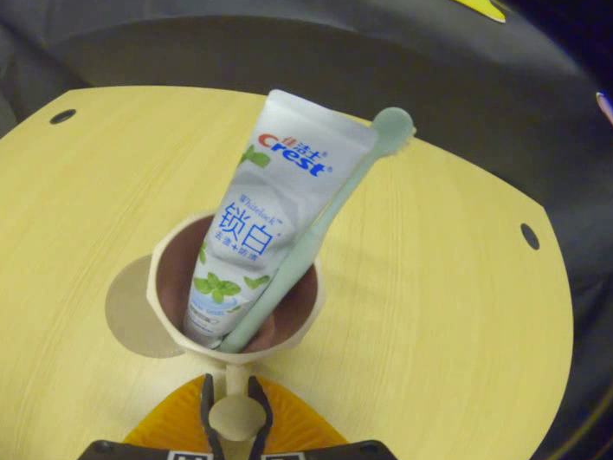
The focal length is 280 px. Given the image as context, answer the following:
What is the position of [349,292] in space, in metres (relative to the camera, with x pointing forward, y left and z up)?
(0.236, -0.039, -0.059)

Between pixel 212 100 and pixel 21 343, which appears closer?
pixel 21 343

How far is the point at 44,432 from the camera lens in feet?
0.272

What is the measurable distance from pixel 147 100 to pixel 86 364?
0.474m

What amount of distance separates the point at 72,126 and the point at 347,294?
50.7 cm

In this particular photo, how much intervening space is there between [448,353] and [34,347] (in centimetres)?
37.9

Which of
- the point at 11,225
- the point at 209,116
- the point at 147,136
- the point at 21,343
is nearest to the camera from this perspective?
the point at 21,343

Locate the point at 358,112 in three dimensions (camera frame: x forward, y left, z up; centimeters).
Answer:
(42.0, -9.7, 21.9)

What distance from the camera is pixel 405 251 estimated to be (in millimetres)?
280

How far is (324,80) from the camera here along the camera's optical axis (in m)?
0.382

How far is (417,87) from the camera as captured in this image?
0.346m

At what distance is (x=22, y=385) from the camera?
0.333 ft

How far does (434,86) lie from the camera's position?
334 millimetres

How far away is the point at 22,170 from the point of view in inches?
9.64

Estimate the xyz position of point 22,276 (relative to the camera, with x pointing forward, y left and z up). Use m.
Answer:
(0.162, 0.271, -0.042)

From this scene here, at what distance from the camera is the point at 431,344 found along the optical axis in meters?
0.221

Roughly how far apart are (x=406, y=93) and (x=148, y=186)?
39.1cm

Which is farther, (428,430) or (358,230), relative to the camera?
(358,230)

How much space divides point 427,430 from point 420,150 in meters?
0.433

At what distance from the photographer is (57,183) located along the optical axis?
0.792ft

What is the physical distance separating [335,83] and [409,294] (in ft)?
1.162

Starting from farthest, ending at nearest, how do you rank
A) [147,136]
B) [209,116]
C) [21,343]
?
[209,116] → [147,136] → [21,343]

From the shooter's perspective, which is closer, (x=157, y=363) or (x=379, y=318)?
(x=157, y=363)
